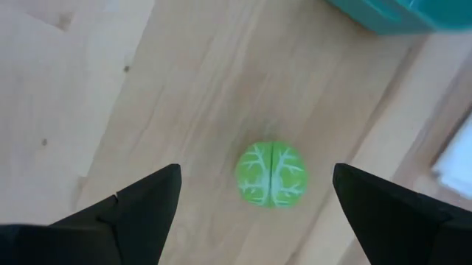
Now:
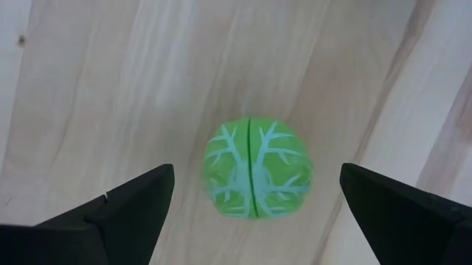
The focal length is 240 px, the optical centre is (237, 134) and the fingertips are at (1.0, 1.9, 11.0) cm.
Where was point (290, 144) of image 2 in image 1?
[297, 163]
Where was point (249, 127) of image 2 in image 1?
[273, 148]
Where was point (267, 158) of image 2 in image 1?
[281, 170]
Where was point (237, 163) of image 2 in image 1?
[262, 171]
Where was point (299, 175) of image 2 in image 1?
[299, 183]
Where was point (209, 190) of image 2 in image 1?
[242, 184]
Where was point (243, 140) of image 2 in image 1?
[268, 156]
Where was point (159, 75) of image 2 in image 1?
[213, 102]
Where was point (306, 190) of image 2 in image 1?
[304, 189]
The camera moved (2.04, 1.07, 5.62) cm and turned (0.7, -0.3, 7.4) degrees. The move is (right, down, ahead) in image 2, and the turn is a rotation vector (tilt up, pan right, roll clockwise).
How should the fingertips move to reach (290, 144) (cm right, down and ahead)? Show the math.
In image 1: (297, 163)
Lens distortion: small, but the shift is too small to rely on once the turn is undone
Depth ~ 10.0 cm
Right of the camera = (x - centre x) * depth / focal length = (290 - 237) * 10.0 / 240 = 2.2 cm
Down from the camera = (y - centre y) * depth / focal length = (144 - 134) * 10.0 / 240 = 0.4 cm
From the fingertips = (right, down, depth) - fingertips = (2.2, 0.4, 10.0) - (1.0, 1.9, 11.0) = (1.2, -1.5, -1.0) cm
Would the fingertips close on that exact spot? maybe
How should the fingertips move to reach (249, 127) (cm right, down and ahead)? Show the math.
In image 1: (273, 148)
Lens distortion: small
With the camera's turn undone = (273, 148) rotated by (-0.7, 0.3, -7.4) degrees = (276, 146)
Shift in x = 276 - 249 = 27 px
Pixels from centre = 276 - 237 = 39 px
Depth = (focal length * move right - pixels from centre * move ahead) / shift = (240 * 2.04 - 39 * 5.62) / 27 = (489.6 - 219.18) / 27 = 270.42 / 27 = 10.0 cm
Right of the camera = (x - centre x) * depth / focal length = (249 - 237) * 10.0 / 240 = 0.5 cm
Down from the camera = (y - centre y) * depth / focal length = (127 - 134) * 10.0 / 240 = -0.3 cm
From the fingertips = (right, down, depth) - fingertips = (0.5, -0.3, 10.0) - (1.0, 1.9, 11.0) = (-0.5, -2.2, -1.0) cm
Would the fingertips close on that exact spot? no
